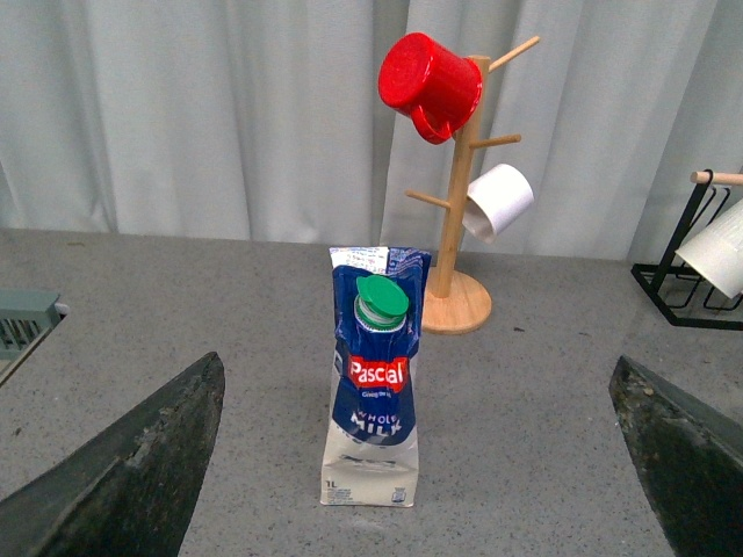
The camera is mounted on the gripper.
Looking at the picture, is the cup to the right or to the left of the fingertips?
Right.
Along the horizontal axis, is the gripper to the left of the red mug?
Yep.
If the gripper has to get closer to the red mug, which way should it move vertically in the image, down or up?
Up.
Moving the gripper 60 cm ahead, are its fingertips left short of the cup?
Nope.
